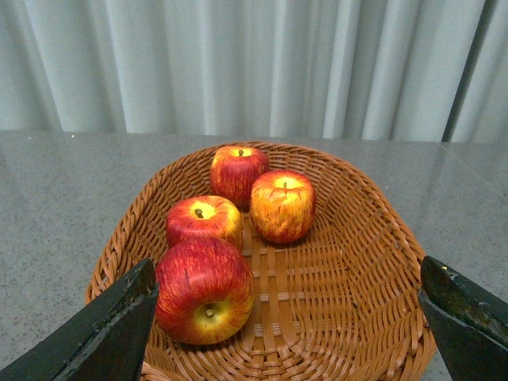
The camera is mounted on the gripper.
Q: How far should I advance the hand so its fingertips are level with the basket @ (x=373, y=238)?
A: 14.7 cm
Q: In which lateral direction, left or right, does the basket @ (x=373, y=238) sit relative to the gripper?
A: right
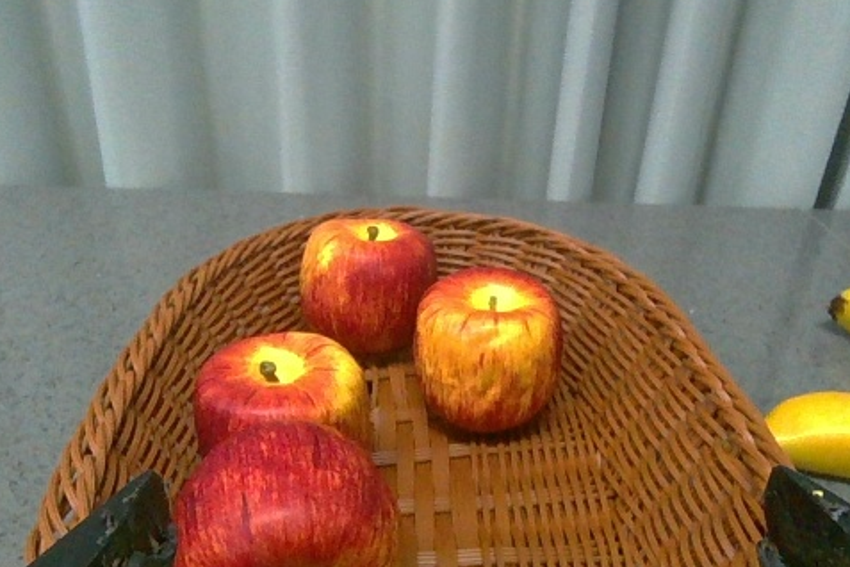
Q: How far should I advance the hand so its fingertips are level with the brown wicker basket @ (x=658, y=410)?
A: 15.8 cm
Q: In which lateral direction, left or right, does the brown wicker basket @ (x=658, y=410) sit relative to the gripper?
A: right
